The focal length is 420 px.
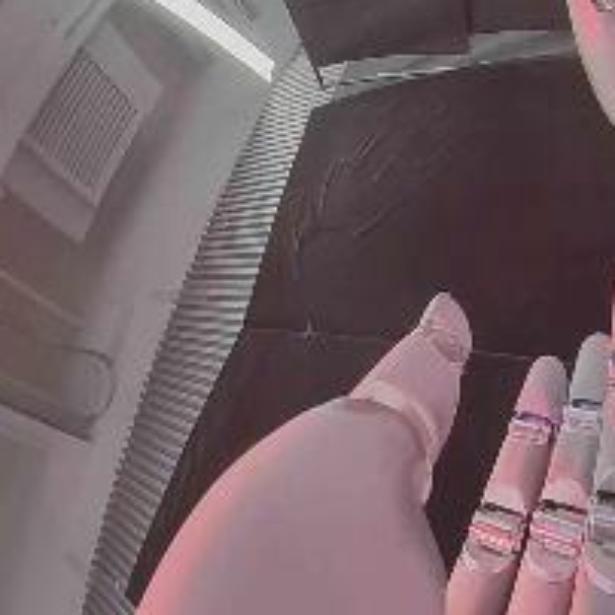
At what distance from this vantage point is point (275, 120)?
75.50 inches

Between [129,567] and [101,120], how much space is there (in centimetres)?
161.3

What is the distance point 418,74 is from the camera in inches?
52.40

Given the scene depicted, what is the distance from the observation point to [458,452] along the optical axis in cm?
72.1

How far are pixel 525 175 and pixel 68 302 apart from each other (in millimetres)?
1848

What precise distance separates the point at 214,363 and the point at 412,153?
0.82 m

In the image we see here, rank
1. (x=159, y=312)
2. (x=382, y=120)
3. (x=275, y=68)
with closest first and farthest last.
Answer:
1. (x=382, y=120)
2. (x=159, y=312)
3. (x=275, y=68)

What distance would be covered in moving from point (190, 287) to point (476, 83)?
4.022 ft

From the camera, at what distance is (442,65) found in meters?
1.28

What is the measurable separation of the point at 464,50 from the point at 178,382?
1.34 m

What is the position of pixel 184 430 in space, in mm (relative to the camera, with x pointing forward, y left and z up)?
(1355, 424, -314)

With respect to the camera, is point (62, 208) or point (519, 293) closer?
point (519, 293)

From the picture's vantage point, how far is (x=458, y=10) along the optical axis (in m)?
1.18

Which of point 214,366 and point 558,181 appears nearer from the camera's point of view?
point 558,181

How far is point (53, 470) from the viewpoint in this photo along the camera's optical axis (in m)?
1.58

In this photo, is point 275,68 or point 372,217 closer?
point 372,217

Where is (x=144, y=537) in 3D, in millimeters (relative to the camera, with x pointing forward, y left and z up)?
(1286, 586, -590)

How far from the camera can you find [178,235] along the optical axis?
1.96 m

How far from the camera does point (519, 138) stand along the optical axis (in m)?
0.95

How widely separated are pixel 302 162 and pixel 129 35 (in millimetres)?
1276

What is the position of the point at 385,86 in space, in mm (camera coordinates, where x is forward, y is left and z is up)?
(1410, -245, 636)

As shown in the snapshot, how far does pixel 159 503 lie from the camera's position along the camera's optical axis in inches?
48.83

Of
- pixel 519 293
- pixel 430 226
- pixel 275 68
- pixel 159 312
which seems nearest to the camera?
pixel 519 293
